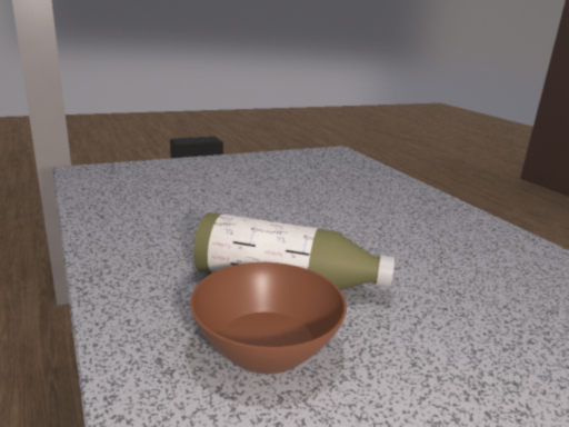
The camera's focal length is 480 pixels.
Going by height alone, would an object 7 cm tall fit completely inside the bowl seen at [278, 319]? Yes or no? No
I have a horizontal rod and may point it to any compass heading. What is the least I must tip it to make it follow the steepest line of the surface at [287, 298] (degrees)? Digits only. 56
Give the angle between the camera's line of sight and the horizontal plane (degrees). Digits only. 22
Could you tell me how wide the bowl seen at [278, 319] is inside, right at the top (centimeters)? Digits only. 12
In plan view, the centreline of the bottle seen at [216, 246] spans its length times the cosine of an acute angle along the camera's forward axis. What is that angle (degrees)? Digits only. 77
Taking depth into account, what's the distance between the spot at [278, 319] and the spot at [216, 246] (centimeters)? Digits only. 10
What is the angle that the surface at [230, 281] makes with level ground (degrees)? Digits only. 64
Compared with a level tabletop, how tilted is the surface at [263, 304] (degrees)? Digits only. 53
